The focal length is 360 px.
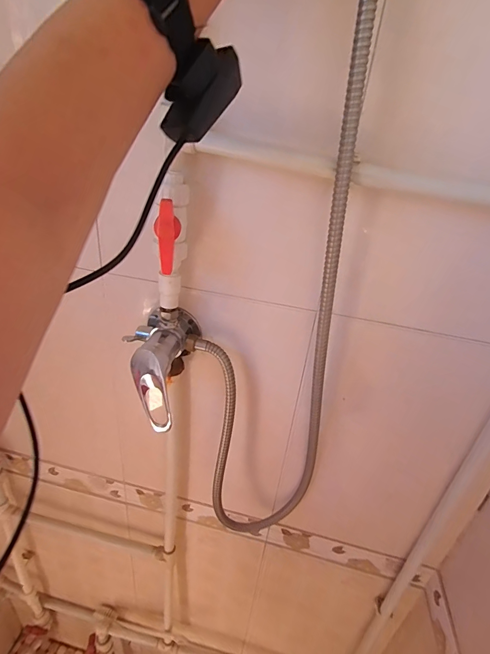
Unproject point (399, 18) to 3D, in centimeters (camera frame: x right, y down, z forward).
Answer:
(13.8, -27.6, 31.9)

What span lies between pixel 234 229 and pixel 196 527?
635 mm

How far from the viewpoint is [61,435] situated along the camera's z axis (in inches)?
27.74

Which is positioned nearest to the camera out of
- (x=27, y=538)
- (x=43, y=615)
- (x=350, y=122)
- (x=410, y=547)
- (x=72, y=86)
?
(x=72, y=86)

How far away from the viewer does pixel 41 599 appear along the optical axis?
40.58 inches

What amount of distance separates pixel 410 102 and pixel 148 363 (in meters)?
0.398

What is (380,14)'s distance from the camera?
0.315 meters

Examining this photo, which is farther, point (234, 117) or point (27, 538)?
point (27, 538)

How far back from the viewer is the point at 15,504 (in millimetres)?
805

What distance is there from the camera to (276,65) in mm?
357

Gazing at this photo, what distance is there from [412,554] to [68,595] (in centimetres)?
99.5

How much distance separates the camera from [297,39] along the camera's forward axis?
0.346 m

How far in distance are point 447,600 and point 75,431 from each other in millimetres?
717

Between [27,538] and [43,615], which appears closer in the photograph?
[27,538]

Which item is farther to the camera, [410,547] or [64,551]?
[64,551]

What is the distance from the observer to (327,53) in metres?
0.351

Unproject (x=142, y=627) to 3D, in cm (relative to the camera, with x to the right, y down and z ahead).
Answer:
(-28.0, 82.1, 97.6)

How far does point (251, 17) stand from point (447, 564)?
2.688 ft

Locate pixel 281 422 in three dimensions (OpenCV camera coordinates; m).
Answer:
(0.056, 0.147, 0.549)

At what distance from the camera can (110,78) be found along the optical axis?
0.192 metres

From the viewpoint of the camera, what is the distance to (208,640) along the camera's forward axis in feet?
3.027

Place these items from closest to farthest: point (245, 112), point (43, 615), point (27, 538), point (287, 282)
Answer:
point (245, 112)
point (287, 282)
point (27, 538)
point (43, 615)

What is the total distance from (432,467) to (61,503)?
767 millimetres
